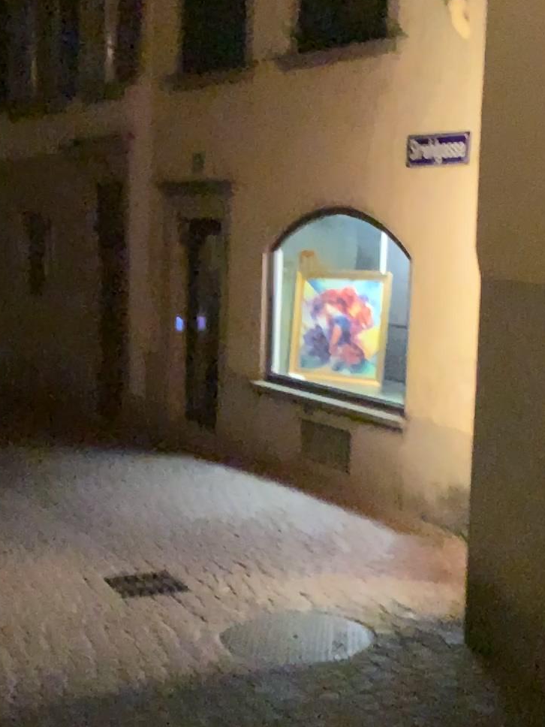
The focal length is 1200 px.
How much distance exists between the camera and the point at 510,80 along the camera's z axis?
16.1ft

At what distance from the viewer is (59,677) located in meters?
4.82

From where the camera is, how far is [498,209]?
16.3 feet

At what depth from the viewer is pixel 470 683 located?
5006 millimetres
